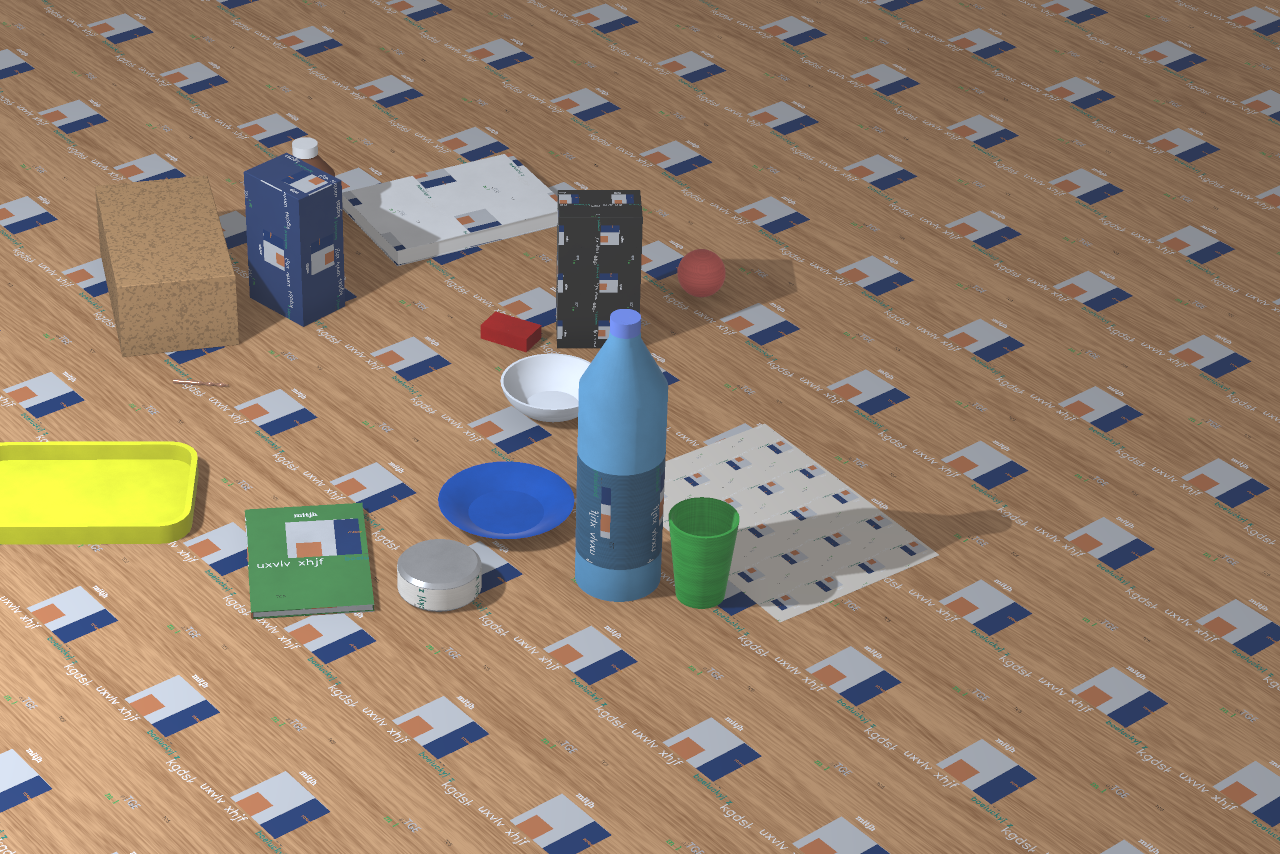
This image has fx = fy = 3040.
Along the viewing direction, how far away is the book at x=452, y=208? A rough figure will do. Estimated at 12 ft.
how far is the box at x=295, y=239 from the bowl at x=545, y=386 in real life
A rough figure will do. About 1 ft.
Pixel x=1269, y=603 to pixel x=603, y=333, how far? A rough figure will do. My estimate is 3 ft.
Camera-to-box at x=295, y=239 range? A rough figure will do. It's roughly 11 ft from the lens.
